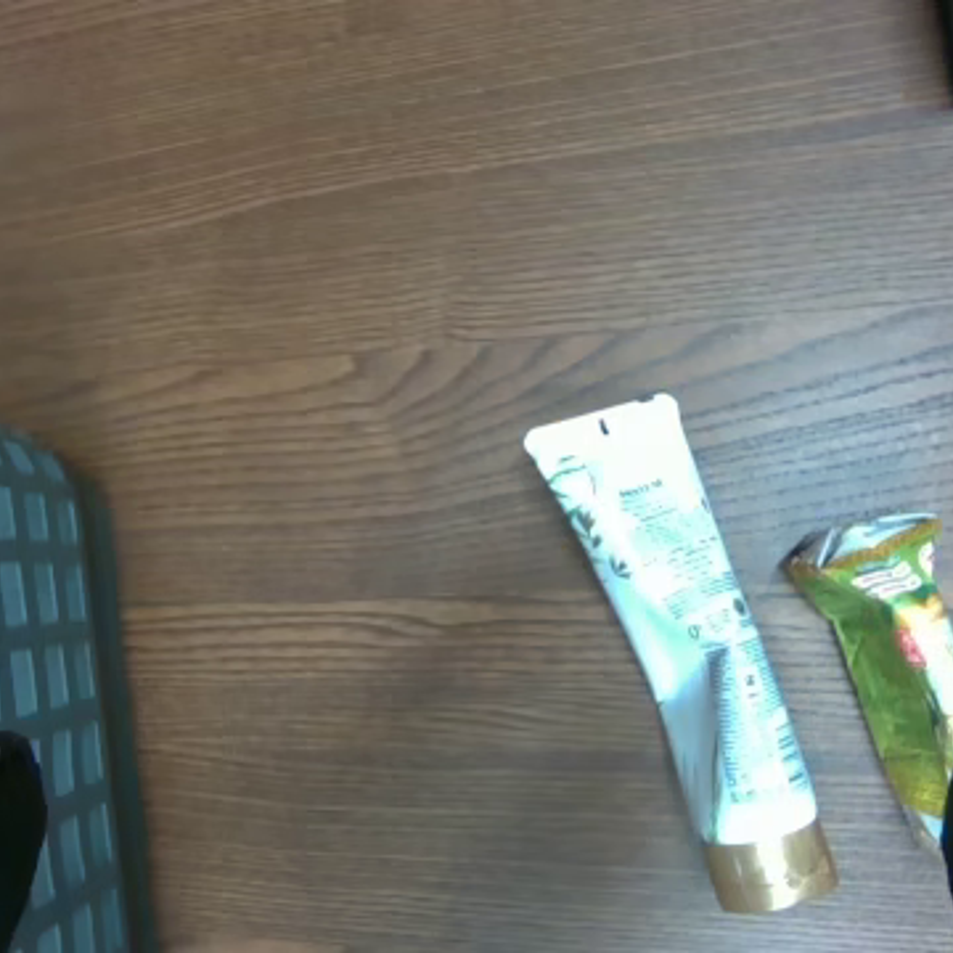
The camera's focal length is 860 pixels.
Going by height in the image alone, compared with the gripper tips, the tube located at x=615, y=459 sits higher.
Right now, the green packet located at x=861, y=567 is 27.5 cm from the gripper tips.
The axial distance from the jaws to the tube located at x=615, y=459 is 26.7 cm.
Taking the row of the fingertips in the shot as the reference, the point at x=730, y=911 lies below it.
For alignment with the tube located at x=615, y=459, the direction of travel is right.
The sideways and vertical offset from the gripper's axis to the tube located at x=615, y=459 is 5.9 cm right and 8.4 cm down.
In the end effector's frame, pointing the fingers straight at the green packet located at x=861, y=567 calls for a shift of 14.6 cm right and 10.3 cm down.
